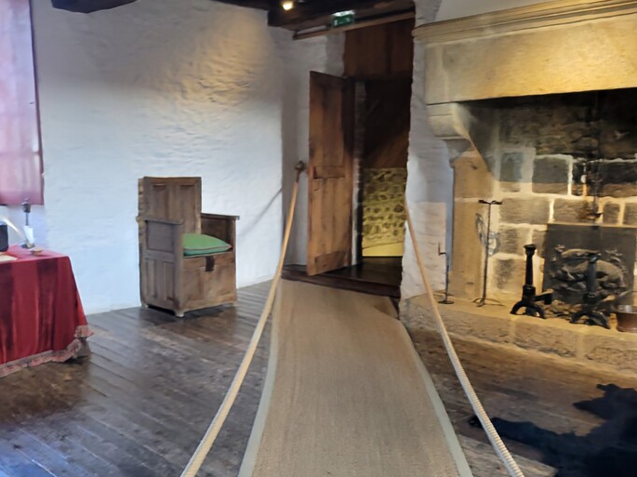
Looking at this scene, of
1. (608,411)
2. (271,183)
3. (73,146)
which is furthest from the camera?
(271,183)

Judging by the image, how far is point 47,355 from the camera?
368cm

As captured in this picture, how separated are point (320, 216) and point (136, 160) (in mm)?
1985

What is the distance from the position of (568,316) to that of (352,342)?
1427 mm

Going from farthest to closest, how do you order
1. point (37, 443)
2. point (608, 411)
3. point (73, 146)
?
point (73, 146) → point (608, 411) → point (37, 443)

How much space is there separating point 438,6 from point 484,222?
1687 millimetres

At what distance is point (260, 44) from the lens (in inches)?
241

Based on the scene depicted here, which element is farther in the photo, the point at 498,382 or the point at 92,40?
the point at 92,40

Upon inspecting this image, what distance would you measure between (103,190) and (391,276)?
9.91ft

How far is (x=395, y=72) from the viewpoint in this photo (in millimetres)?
5989

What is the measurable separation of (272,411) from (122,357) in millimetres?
1287

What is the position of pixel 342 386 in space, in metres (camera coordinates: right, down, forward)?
(0.13, 0.83, 3.42)

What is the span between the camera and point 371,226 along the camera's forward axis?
24.6ft

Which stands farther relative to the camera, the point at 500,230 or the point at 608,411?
the point at 500,230

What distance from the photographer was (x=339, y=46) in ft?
20.8

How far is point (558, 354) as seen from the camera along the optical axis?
3988 millimetres

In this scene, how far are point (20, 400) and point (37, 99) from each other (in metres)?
2.29

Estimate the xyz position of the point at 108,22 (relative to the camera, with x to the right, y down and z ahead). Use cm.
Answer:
(-166, -170, 480)

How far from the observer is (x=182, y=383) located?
3379mm

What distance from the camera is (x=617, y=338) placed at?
3.79m

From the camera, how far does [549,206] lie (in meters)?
4.47

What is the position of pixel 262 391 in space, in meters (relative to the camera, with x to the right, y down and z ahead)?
(-0.30, 0.83, 3.29)

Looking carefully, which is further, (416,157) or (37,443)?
(416,157)
